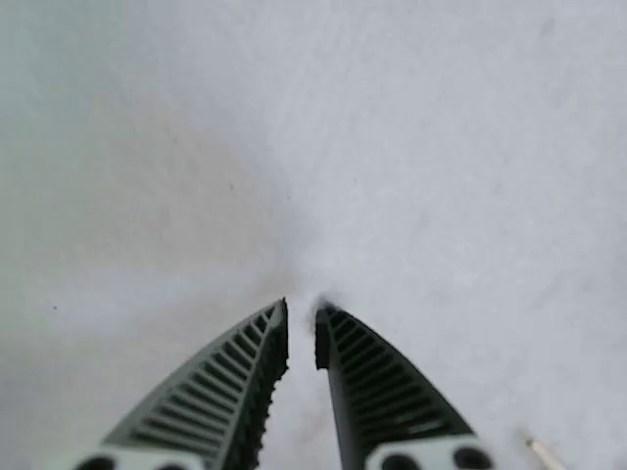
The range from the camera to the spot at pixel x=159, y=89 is 0.15 m.
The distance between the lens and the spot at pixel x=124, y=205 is 0.16 m.
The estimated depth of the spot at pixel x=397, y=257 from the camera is 0.17 m.
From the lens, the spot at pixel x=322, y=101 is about 0.16 m away.
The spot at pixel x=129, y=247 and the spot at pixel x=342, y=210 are 0.08 m apart.
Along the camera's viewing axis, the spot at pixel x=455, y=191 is 0.16 m out.
